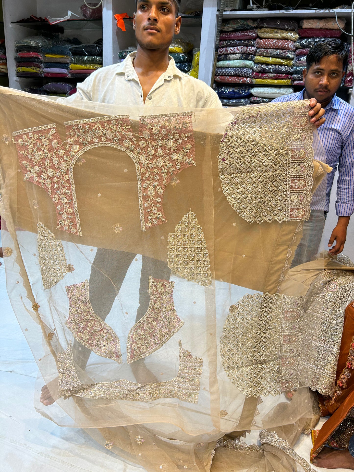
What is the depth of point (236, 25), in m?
2.781
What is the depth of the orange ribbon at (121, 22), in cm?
290.2
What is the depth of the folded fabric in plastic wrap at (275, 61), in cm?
277.7
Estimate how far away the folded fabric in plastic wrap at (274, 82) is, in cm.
282.6
